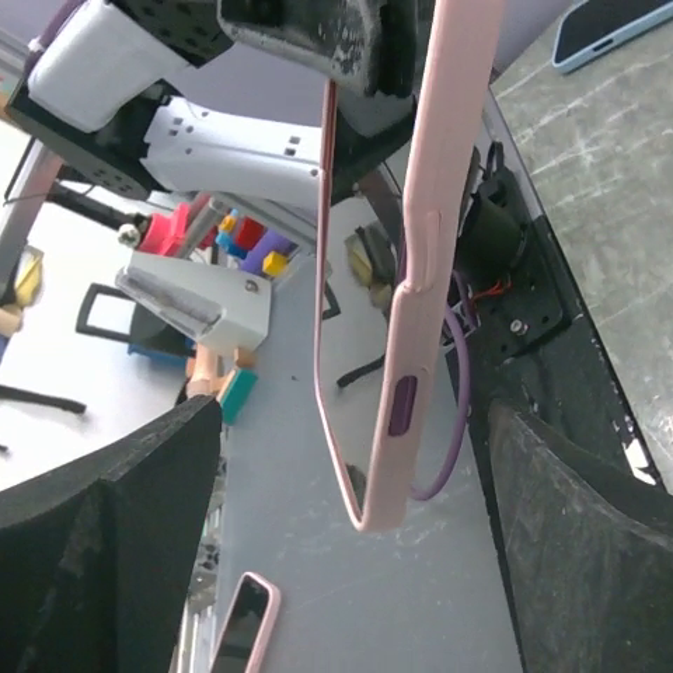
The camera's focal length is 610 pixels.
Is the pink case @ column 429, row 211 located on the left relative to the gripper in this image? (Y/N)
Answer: N
